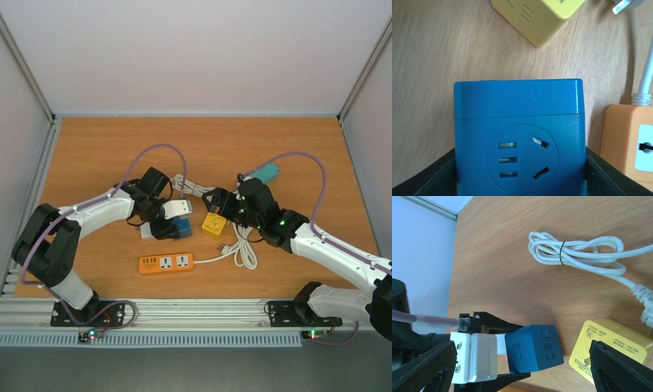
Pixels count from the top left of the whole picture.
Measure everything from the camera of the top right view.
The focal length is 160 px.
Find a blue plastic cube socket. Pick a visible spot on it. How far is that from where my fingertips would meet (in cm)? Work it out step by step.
Where the fingertips would meet: pixel (522, 153), depth ≈ 9.5 cm
Blue plastic cube socket: pixel (518, 135), depth ≈ 6.9 cm
Forward = object depth - fingertip depth = 6.9 - 9.5 = -2.6 cm
Right of the fingertips ≈ -0.2 cm
Down from the fingertips ≈ -1.7 cm
Total distance = √(forward² + right² + down²) = √((-2.6)² + (-0.2)² + (-1.7)²) = 3.1 cm
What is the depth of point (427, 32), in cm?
13.5
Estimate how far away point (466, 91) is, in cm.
7.0
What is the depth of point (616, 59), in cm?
15.0
